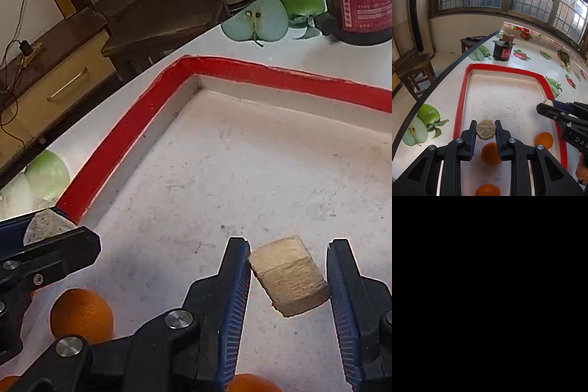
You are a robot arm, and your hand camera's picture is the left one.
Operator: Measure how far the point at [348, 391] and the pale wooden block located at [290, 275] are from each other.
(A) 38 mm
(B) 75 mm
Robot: (B) 75 mm
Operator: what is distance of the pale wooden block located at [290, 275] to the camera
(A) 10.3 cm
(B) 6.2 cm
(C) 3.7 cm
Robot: (A) 10.3 cm
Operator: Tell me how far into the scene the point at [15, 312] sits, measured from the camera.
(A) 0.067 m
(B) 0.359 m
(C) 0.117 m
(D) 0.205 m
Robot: (C) 0.117 m
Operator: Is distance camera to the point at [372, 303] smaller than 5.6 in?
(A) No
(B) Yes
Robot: (B) Yes
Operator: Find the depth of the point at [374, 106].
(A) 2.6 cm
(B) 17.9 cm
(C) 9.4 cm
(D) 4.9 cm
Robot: (B) 17.9 cm
